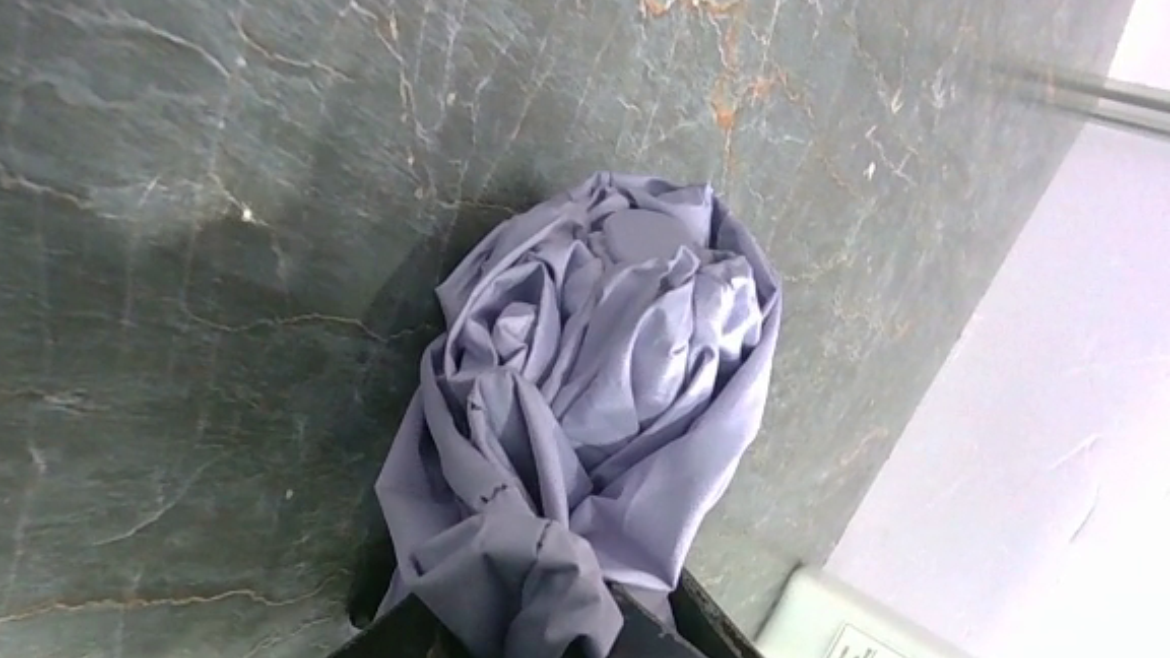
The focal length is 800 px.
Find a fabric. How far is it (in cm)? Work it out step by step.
Location: (581, 421)
Endpoints: (409, 411), (685, 555)
Size in pixels = sqrt((685 - 409)**2 + (555 - 411)**2) = 311 px
Actual size ~ 4.6 cm
Distance from the camera = focal length * actual size / size in pixels = 800 * 4.6 / 311 = 11.8 cm
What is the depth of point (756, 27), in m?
0.181
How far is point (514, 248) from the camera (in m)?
0.123
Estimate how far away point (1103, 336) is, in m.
0.709
